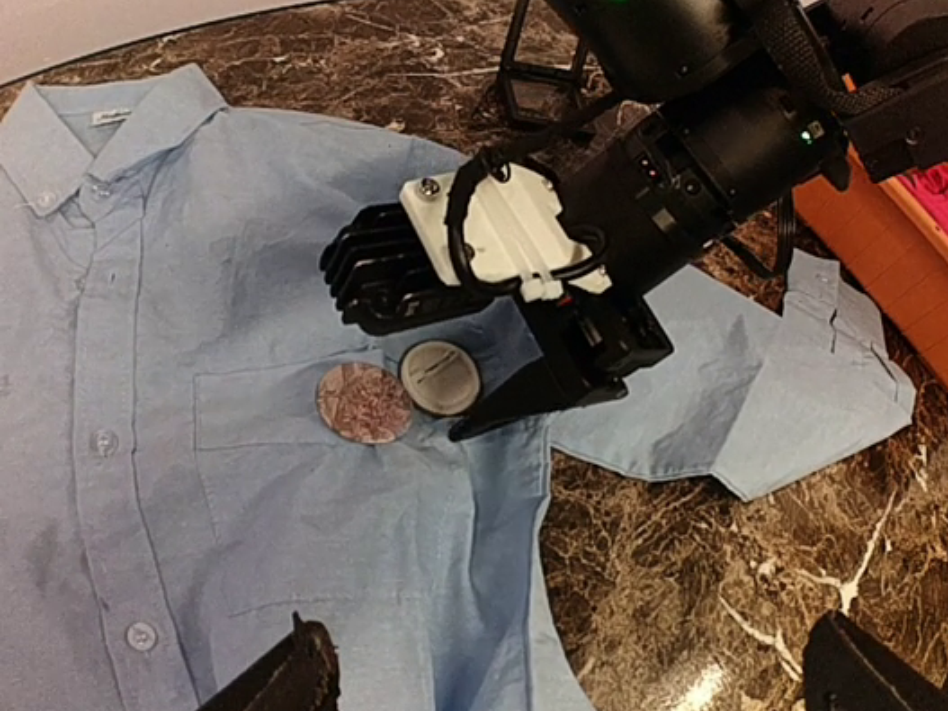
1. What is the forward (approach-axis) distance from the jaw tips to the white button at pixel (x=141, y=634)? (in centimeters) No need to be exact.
approx. 5 centimeters
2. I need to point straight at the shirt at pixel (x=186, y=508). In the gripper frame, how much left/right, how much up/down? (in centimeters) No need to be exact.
left 16 centimeters; down 7 centimeters
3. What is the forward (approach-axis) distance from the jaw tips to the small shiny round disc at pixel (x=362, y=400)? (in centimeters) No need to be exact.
approx. 15 centimeters
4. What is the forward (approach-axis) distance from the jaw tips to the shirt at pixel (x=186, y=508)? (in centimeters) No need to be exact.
approx. 10 centimeters
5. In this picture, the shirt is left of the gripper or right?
left
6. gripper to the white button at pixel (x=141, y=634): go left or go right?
left
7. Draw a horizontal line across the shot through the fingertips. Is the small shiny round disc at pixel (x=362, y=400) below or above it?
above
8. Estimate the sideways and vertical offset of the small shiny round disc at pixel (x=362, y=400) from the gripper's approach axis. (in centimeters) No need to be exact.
left 9 centimeters; down 4 centimeters
